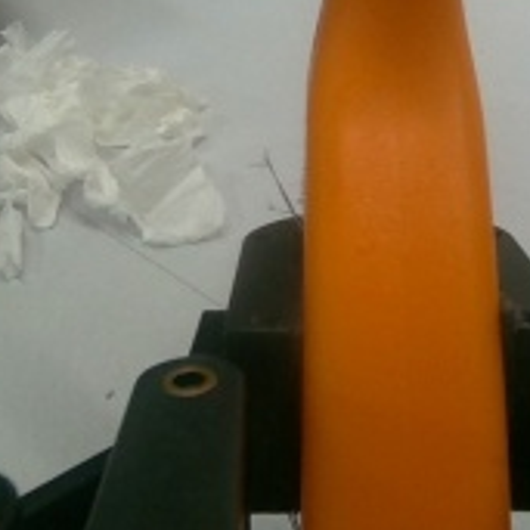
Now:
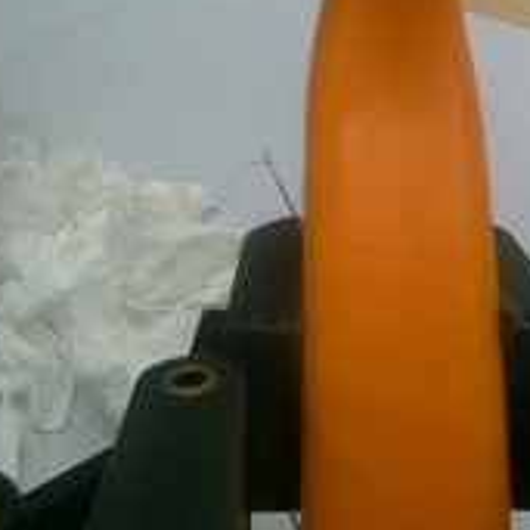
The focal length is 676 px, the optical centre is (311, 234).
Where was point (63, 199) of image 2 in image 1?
[45, 72]
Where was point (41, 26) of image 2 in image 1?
out of view
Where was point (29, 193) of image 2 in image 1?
[19, 69]
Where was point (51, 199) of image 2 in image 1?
[36, 72]
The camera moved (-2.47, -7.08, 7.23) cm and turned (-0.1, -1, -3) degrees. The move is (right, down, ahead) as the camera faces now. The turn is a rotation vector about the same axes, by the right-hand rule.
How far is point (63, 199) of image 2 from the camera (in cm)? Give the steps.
Same point in image 1: (45, 72)
Lens distortion: small
Without the rotation = (45, 72) rotated by (0.1, 1, 3) degrees = (67, 59)
Parallax in y = 59 - 199 = -140 px
Pixels from centre = 59 - 234 = -175 px
Depth = (focal length * move down - pixels from centre * move ahead) / parallax = (676 * (-7.08) - (-175) * 7.23) / (-140) = (-4786.08 - (-1265.25)) / (-140) = -3520.83 / (-140) = 25.1 cm
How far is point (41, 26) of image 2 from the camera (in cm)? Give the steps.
Same point in image 1: out of view, so can't triangulate
Depth by eye ≈ 42.7 cm
